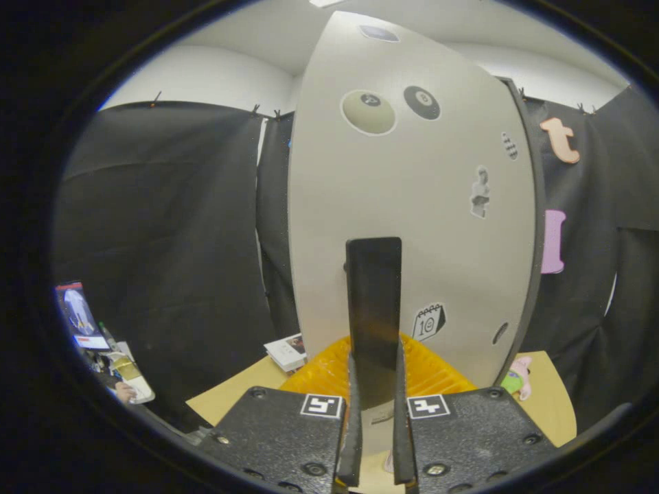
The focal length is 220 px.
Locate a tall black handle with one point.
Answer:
[374,288]

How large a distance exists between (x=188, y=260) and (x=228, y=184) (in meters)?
0.454

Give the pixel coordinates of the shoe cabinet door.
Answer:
(410, 199)

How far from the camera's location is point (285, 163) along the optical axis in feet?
3.411

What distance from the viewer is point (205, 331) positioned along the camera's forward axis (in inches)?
35.47

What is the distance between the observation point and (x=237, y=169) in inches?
39.51

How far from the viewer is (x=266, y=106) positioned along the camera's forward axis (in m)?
1.370

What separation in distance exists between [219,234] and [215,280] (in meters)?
0.248

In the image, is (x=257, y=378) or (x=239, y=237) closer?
(x=257, y=378)

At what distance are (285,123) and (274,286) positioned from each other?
1.030 meters

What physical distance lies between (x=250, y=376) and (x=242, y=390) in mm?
92

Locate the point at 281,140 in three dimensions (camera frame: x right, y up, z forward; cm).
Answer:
(-29.4, 65.6, 105.6)

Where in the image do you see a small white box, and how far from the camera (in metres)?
(286,351), 0.704 metres

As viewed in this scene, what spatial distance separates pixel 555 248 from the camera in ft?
1.836

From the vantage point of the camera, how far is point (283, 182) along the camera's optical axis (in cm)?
104.6

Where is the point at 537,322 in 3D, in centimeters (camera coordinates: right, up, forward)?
(94.0, -41.8, 62.2)

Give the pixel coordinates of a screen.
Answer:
(82,317)

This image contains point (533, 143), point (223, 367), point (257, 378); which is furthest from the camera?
point (223, 367)

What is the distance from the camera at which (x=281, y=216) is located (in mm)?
1060

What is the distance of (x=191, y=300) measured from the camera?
871 millimetres

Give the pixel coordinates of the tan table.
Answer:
(231, 394)

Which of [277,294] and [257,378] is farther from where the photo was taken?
[277,294]
